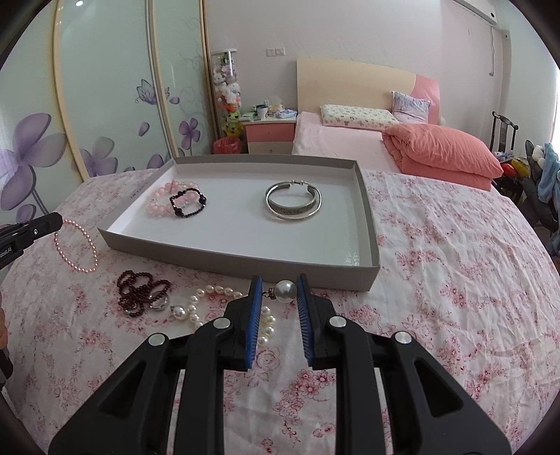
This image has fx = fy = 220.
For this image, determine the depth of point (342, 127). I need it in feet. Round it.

About 5 feet.

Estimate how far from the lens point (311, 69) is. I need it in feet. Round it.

About 5 feet.

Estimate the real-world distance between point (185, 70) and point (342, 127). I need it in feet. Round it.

The distance is about 5 feet.

